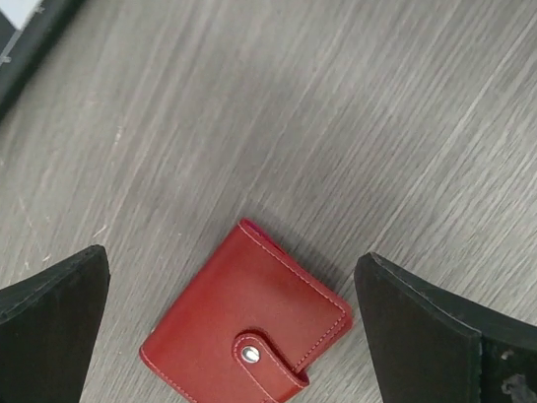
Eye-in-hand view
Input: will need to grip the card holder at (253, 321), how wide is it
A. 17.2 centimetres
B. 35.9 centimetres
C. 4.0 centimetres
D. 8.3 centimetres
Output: D. 8.3 centimetres
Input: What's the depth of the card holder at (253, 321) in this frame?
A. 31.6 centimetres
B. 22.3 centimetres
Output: B. 22.3 centimetres
